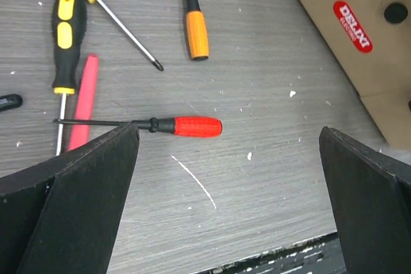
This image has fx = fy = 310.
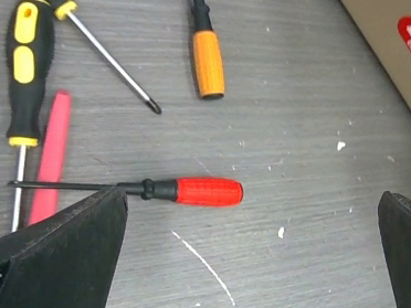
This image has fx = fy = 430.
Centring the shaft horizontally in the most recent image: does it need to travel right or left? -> right
